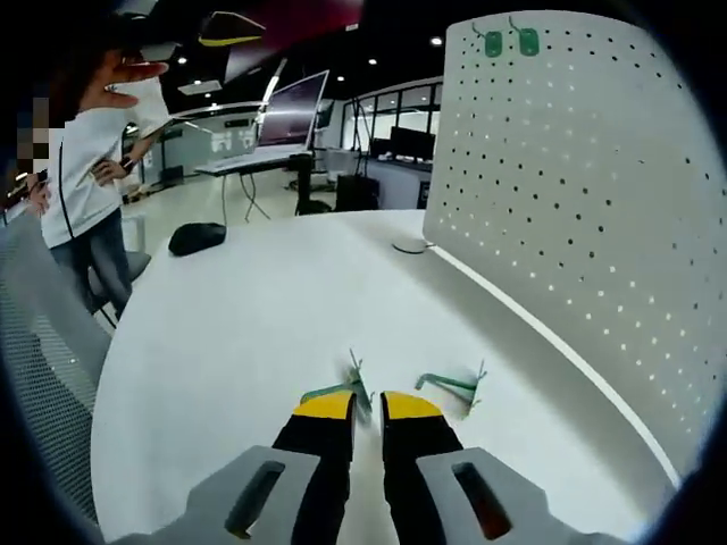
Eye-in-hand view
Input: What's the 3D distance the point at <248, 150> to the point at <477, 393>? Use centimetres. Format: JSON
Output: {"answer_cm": 650.9}
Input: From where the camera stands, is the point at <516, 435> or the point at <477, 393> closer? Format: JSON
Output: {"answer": "point at <516, 435>"}
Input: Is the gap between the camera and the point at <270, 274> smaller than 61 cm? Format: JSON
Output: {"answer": true}
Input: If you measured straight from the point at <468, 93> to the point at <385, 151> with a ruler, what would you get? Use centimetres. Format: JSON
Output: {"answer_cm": 257.4}
